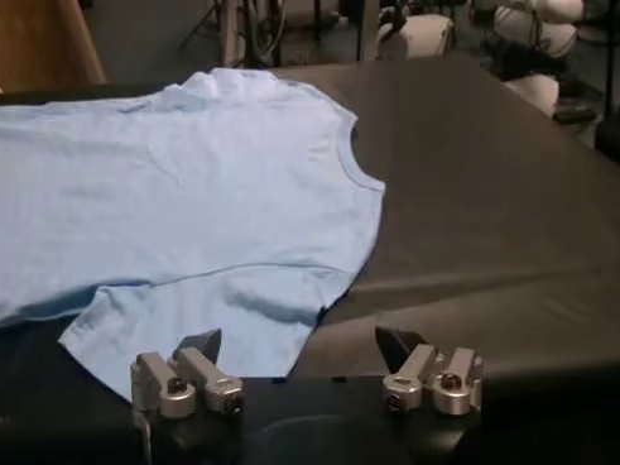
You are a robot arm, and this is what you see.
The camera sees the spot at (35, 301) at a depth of 31 centimeters.
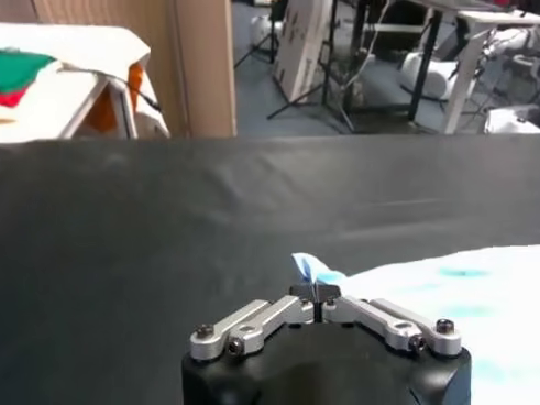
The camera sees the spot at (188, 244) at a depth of 33 centimeters.
